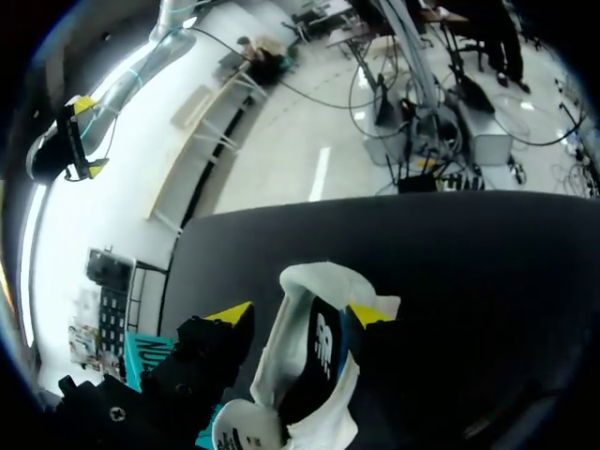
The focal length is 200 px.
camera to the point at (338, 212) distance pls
26.9 centimetres
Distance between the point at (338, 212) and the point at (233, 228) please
25.0 centimetres
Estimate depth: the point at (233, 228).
41.9 centimetres
